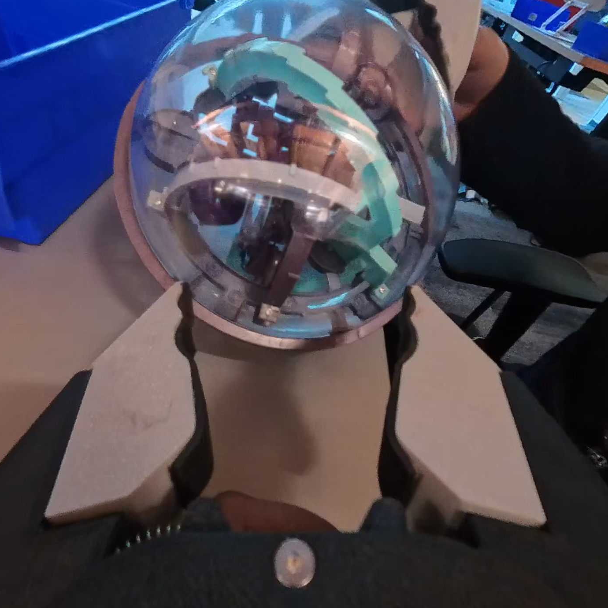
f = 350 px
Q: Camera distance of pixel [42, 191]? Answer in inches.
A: 8.3
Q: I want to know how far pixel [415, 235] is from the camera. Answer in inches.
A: 5.5
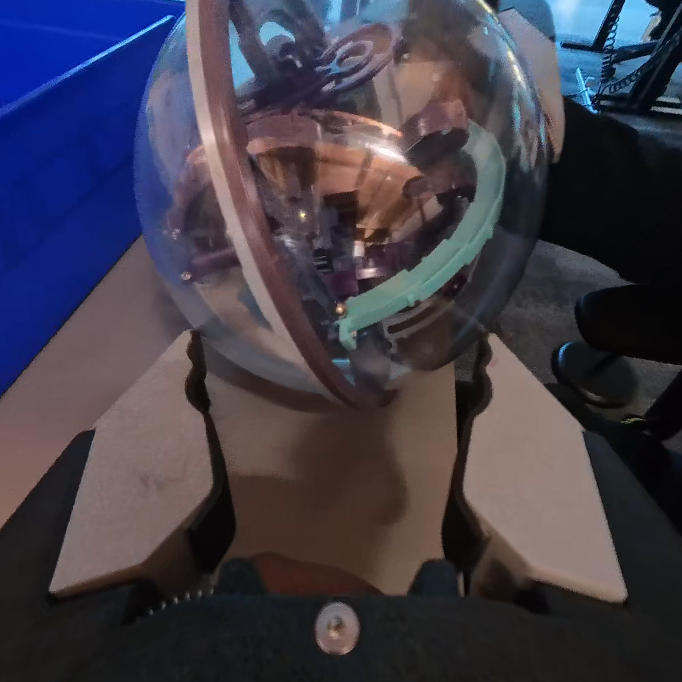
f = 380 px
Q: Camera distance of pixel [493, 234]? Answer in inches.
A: 4.2
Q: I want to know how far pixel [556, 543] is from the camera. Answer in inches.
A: 2.4
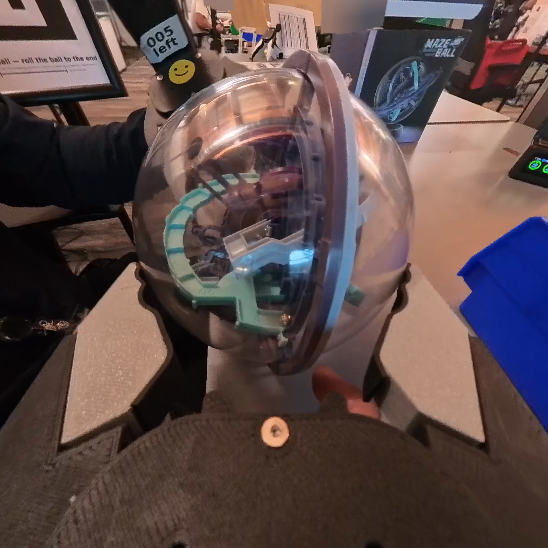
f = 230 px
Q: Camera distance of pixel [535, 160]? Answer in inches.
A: 14.2
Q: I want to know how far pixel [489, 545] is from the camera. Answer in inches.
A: 1.4
